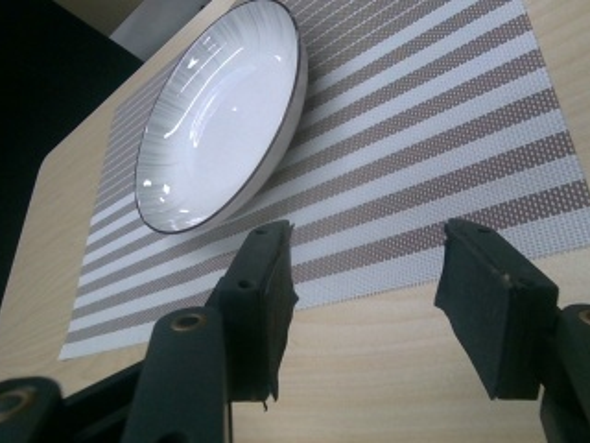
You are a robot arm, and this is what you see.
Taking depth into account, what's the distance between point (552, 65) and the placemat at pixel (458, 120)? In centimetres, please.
5
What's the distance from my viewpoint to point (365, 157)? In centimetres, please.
22
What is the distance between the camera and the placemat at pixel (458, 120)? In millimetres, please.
190
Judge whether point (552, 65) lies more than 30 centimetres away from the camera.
No
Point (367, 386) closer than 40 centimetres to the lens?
Yes
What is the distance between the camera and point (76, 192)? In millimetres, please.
520
